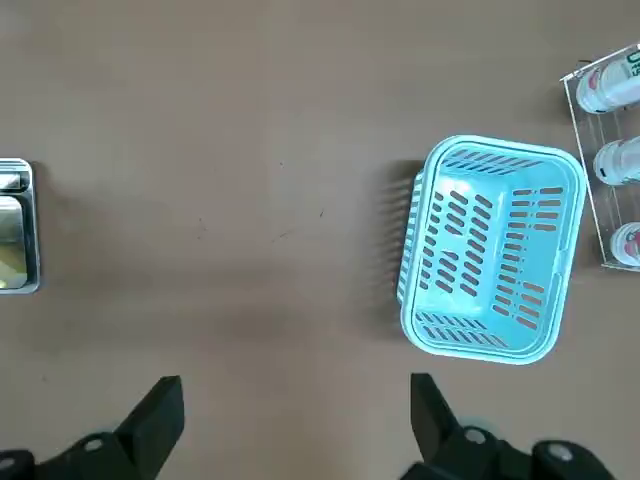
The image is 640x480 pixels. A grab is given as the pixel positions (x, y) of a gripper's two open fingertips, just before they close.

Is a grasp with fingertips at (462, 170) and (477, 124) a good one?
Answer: No

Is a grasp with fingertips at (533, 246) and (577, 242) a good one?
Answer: Yes

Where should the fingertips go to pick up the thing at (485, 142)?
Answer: [[412, 140], [446, 189]]

